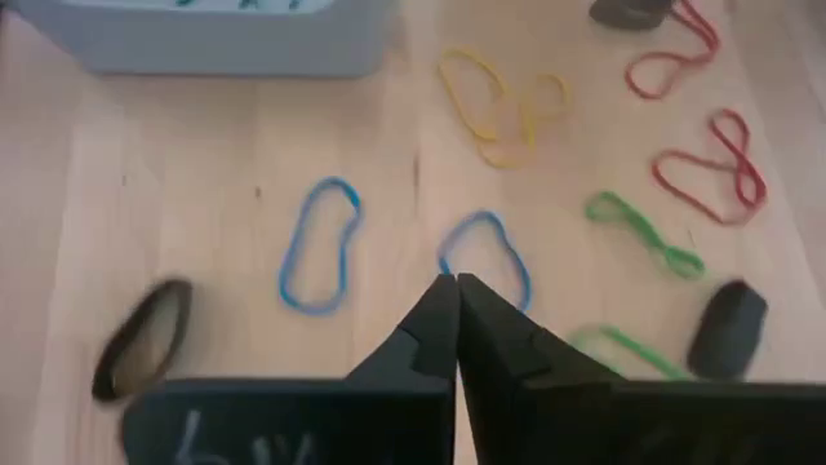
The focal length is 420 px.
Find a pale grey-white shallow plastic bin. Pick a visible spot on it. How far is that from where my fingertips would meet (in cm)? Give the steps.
Where the fingertips would meet: at (451, 302), depth ≈ 10.9 cm
Pale grey-white shallow plastic bin: at (127, 36), depth ≈ 19.9 cm
Forward = object depth - fingertip depth = 19.9 - 10.9 = 9.0 cm
Right of the fingertips ≈ -14.6 cm
Down from the fingertips ≈ -11.1 cm
Straight-line distance = sqrt(forward^2 + right^2 + down^2) = sqrt(9.0^2 + (-14.6)^2 + (-11.1)^2) = 20.4 cm
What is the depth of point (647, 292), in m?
0.238
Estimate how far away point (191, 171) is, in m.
0.224
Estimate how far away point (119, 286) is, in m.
0.204
